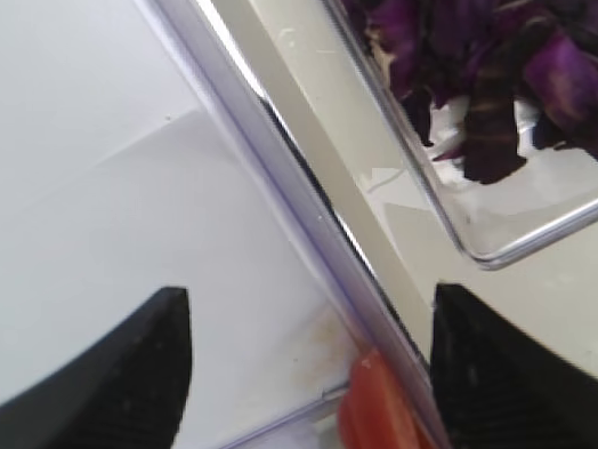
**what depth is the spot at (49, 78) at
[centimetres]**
19.5

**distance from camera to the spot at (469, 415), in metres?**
0.099

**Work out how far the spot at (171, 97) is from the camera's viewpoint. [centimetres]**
19.5

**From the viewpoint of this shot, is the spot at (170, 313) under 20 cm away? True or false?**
True

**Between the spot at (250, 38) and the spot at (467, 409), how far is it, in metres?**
0.136

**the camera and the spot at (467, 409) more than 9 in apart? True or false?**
False

